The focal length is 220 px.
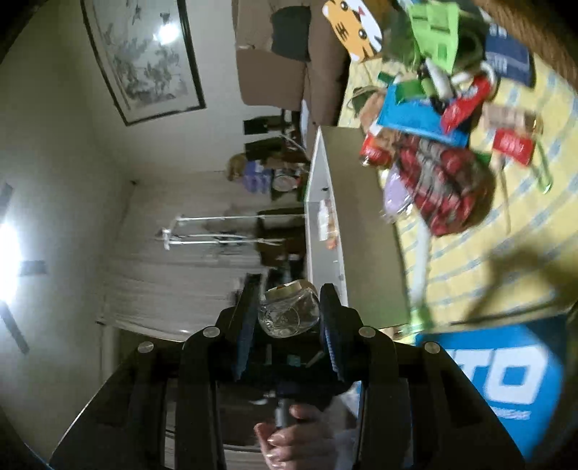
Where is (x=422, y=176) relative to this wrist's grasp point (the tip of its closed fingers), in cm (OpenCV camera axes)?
(14.4, -9.8, 7.4)

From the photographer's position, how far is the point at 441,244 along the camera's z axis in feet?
0.71

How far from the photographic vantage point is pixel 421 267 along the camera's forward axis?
0.25 m

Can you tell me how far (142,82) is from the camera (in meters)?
1.38

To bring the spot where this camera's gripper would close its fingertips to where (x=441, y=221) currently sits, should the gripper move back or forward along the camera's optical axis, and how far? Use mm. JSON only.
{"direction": "forward", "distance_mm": 55}

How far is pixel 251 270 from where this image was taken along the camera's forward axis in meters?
2.06

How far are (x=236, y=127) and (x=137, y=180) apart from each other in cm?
167.8

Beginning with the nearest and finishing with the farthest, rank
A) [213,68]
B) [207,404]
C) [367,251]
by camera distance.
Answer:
[207,404]
[367,251]
[213,68]

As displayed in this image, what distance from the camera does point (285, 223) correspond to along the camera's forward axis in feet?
6.98

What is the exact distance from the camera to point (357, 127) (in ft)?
1.53

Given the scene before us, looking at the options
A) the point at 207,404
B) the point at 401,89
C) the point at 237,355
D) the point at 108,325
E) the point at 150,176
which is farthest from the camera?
the point at 150,176

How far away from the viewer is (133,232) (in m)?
2.22

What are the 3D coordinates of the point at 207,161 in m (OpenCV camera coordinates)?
(-0.937, -0.847, 2.410)

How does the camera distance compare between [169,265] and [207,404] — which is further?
[169,265]

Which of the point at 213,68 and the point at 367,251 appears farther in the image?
the point at 213,68

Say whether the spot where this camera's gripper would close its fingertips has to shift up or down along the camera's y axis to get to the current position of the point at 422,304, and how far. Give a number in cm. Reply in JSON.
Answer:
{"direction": "down", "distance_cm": 5.8}

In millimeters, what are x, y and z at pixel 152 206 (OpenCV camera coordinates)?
(-1657, -332, 2377)

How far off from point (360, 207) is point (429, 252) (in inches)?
5.66

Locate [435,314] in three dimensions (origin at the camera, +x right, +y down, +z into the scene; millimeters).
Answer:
(179, 98, 213)

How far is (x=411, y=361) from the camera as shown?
0.203ft

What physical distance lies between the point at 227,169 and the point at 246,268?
4.063 ft

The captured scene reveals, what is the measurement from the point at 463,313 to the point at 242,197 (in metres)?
2.38

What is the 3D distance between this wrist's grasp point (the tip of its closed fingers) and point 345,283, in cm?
19.2

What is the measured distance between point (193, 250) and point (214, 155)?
3.570 ft

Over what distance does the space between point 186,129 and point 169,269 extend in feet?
4.80

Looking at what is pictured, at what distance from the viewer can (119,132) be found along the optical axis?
5.911 ft

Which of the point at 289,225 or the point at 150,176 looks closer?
the point at 289,225
